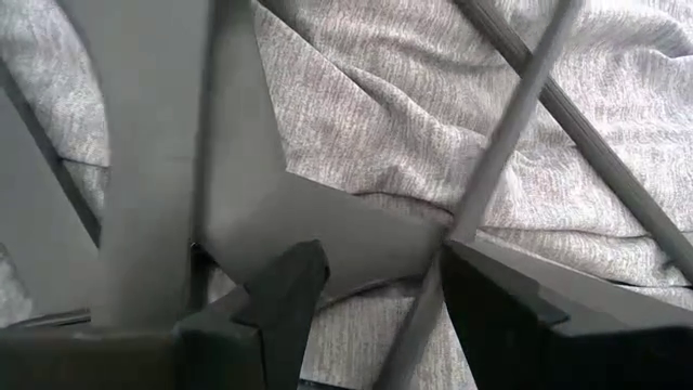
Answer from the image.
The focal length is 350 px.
Q1. In terms of distance to the camera, which is greater: the surface at (595, 265) or the surface at (158, 99)?
A. the surface at (158, 99)
B. the surface at (595, 265)
A1. B

Q2. Is the gap between the camera and the surface at (299, 53) smaller than 3 inches?
A. No
B. Yes
A2. A

Q3. The surface at (29, 213) and the surface at (570, 230): which is further from the camera?
A. the surface at (570, 230)
B. the surface at (29, 213)
A3. A

